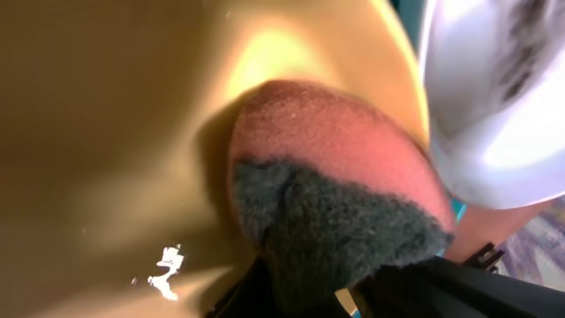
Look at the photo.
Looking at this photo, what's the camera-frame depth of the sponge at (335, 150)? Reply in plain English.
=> Its depth is about 7.7 cm.
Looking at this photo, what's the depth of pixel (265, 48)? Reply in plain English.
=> Its depth is about 8.2 cm.
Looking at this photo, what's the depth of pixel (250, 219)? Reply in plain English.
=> Its depth is about 7.7 cm.
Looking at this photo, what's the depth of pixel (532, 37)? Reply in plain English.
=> Its depth is about 11.0 cm.
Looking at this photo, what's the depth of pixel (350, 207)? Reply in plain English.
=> Its depth is about 7.0 cm.
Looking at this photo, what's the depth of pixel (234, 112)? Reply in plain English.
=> Its depth is about 8.8 cm.
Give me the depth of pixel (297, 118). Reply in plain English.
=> Approximately 8.1 cm.
